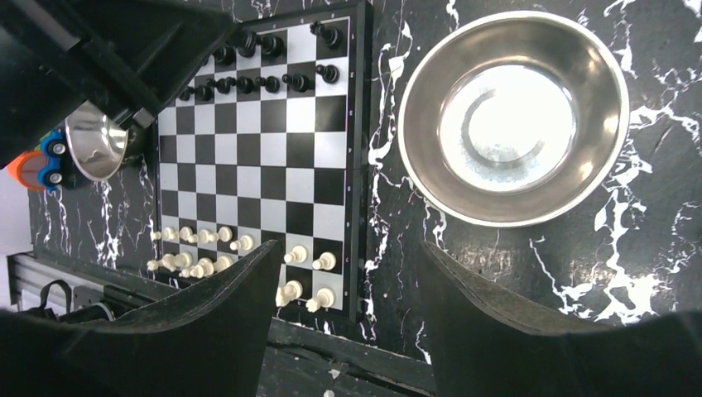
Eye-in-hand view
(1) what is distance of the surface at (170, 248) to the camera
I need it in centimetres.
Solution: Around 43.4 centimetres
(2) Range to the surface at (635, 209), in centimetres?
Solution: Around 23.5 centimetres
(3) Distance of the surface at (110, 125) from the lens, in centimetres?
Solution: Around 48.9 centimetres
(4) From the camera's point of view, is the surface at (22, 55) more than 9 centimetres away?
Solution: Yes
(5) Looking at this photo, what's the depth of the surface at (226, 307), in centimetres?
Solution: Around 8.4 centimetres
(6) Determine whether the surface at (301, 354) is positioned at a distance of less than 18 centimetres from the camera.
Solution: No
